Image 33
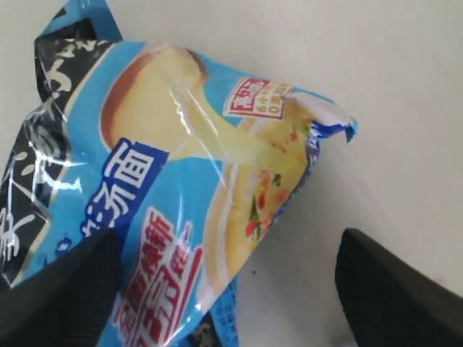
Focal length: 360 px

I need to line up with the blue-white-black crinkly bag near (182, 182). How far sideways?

Around 0.6 inches to the left.

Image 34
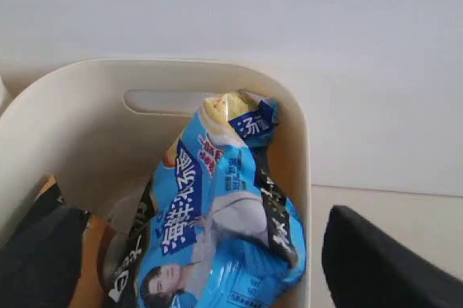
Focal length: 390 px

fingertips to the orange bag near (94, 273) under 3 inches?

no

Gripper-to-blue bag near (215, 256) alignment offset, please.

Go 0.2 inches to the right and 1.3 inches down.

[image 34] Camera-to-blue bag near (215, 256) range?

The camera is 6.2 inches from the blue bag near (215, 256).

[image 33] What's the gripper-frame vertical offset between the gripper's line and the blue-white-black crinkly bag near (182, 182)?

1.0 inches up in the tool frame.

